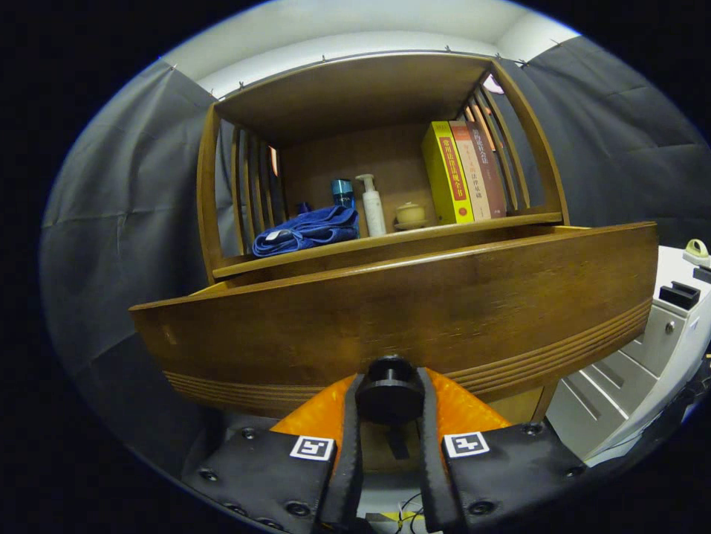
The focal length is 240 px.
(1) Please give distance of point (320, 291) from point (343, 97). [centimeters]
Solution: 57 cm
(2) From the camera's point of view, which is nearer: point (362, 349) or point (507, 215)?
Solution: point (362, 349)
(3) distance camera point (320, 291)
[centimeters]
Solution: 14 cm
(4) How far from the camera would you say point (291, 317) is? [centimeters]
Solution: 14 cm
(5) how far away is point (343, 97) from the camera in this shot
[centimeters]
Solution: 44 cm
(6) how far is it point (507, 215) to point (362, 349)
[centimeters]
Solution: 48 cm
